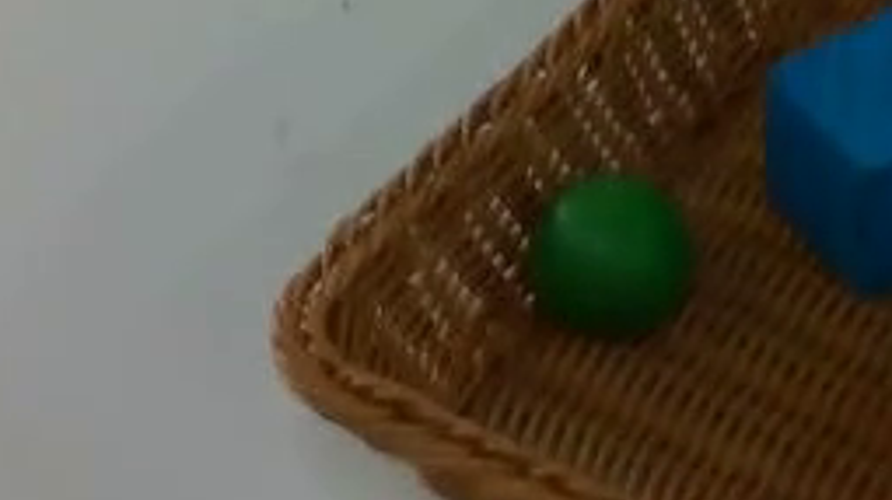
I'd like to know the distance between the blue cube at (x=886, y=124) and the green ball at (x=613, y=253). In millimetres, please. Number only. 80
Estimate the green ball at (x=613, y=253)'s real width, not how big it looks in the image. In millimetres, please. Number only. 44
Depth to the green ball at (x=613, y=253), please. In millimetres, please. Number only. 565
